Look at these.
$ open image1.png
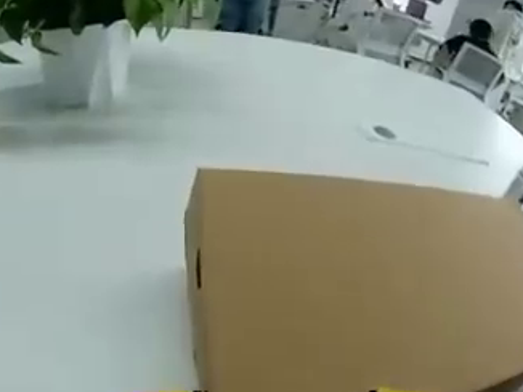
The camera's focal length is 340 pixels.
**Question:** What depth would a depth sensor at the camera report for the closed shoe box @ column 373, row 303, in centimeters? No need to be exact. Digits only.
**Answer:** 15

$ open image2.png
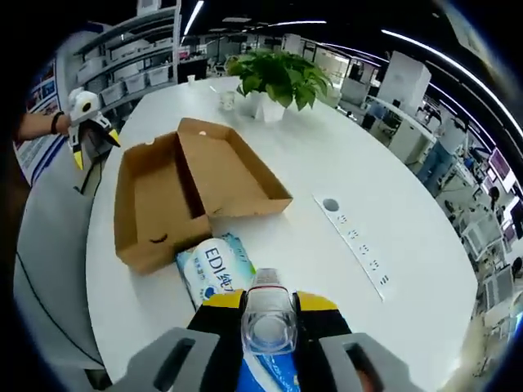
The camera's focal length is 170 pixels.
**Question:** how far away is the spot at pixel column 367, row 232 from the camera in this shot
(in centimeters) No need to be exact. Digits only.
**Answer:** 35

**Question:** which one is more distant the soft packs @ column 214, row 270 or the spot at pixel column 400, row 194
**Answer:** spot at pixel column 400, row 194

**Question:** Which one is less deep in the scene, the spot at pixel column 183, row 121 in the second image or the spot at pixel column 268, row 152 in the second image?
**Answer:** spot at pixel column 183, row 121 in the second image

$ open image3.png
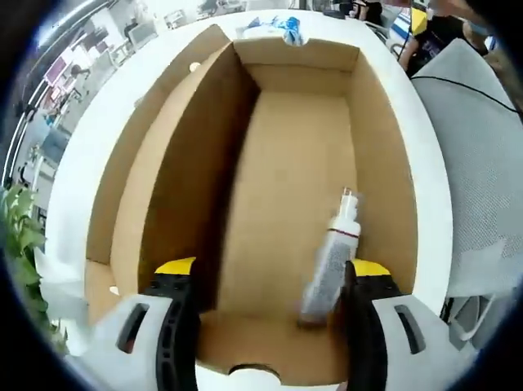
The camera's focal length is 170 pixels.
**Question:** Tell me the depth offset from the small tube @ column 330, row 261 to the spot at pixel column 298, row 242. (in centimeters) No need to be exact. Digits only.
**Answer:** 4

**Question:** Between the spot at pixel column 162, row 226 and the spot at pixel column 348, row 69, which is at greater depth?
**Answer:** spot at pixel column 348, row 69

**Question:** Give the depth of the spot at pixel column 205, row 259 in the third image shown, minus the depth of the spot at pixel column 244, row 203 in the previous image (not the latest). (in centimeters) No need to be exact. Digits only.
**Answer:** -9

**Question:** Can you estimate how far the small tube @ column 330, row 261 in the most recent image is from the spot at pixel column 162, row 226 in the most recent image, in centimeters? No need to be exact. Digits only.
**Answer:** 12

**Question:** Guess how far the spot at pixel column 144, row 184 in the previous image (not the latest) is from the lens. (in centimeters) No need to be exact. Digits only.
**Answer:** 35

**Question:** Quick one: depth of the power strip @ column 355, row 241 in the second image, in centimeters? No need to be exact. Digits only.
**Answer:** 33

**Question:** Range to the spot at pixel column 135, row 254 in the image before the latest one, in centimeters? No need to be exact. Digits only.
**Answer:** 19

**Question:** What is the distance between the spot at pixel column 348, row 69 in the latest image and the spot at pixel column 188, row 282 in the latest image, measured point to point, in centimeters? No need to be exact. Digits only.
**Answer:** 26

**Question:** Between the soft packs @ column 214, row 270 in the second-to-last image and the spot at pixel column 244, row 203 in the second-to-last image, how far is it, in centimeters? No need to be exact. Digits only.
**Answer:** 10

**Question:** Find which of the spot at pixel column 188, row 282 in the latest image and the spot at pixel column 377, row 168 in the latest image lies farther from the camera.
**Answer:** spot at pixel column 377, row 168 in the latest image

